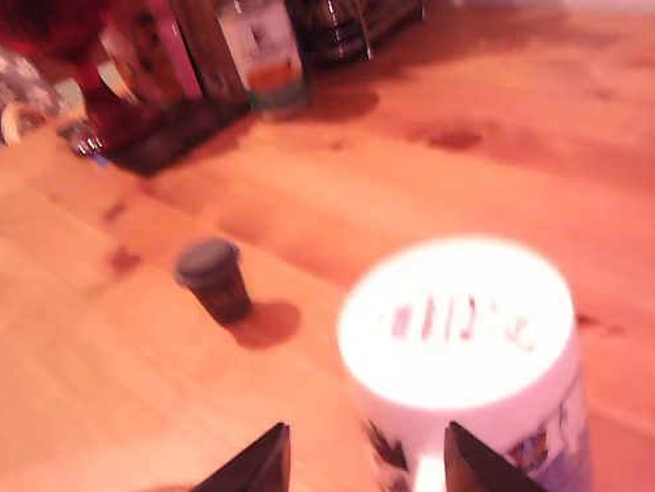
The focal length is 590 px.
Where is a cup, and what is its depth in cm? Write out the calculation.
Location: (458, 330)
Endpoints: (372, 452), (582, 390)
Size in pixels = √((582 - 372)² + (452 - 390)²) = 219 px
True size ≈ 6.5 cm
Distance from the camera = focal length × true size / size in pixels = 590 × 6.5 / 219 = 17.5 cm
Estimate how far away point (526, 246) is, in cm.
31.8
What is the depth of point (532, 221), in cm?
33.1
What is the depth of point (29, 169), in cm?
56.9
